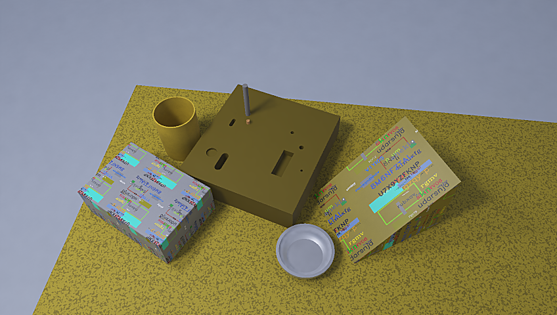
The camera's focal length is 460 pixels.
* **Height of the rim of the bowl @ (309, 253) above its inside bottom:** 2 centimeters
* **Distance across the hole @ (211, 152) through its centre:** 2 centimeters
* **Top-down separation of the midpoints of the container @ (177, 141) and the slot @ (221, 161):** 10 centimeters
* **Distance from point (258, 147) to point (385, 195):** 22 centimeters
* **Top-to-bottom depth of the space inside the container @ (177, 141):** 8 centimeters
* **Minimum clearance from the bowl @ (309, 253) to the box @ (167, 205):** 12 centimeters
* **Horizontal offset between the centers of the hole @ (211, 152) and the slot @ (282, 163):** 12 centimeters
